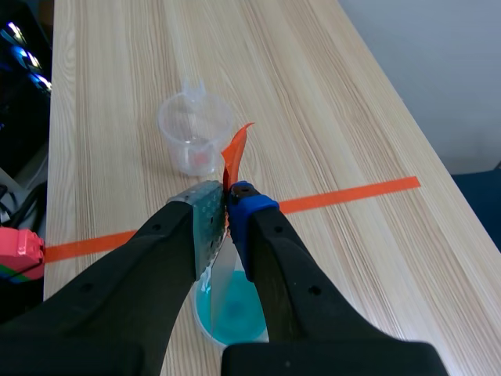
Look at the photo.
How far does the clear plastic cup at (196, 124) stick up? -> 8 centimeters
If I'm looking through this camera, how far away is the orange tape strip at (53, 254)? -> 37 centimeters
